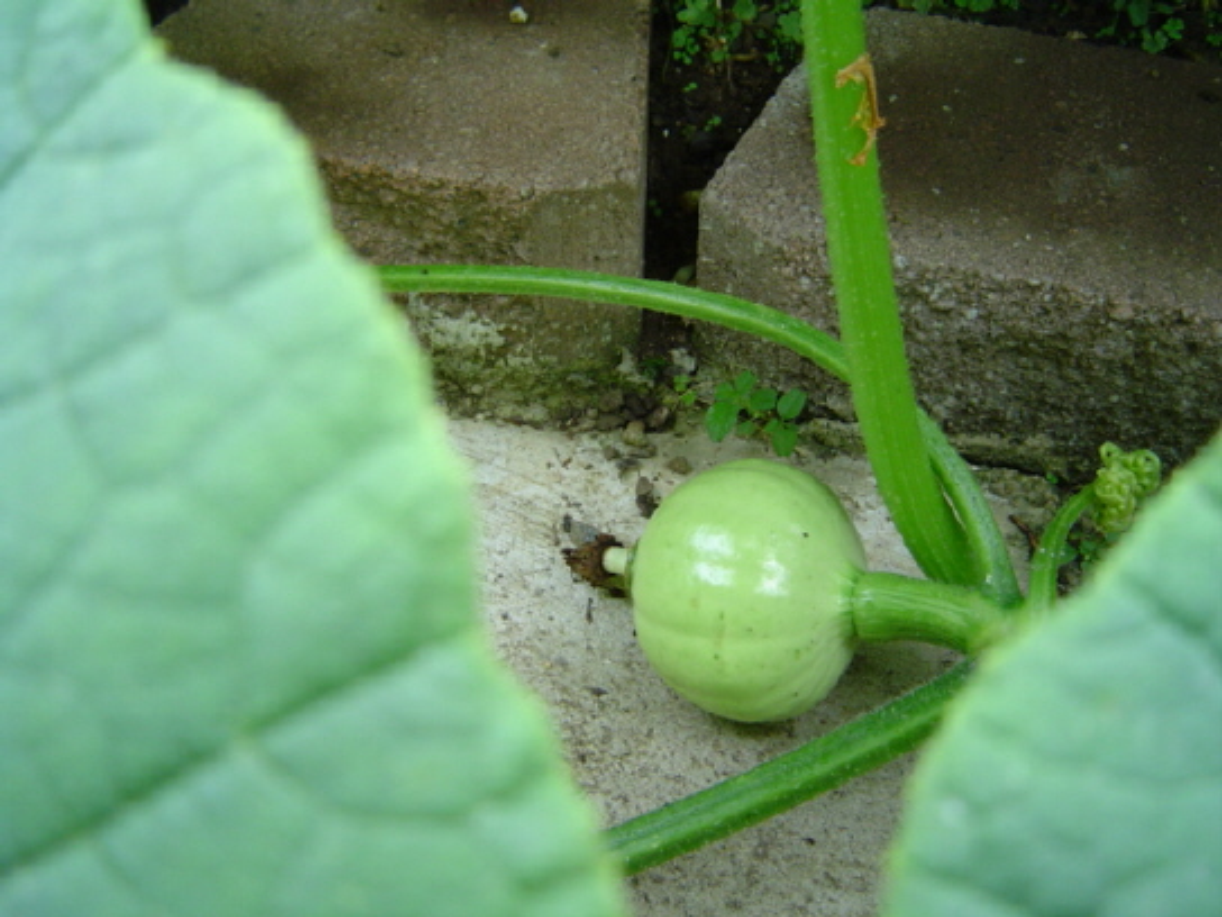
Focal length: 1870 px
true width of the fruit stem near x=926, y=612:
2 cm
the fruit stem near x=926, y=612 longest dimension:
5 cm
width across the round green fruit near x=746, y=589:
8 cm
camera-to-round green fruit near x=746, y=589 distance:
54 cm
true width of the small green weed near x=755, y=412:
3 cm
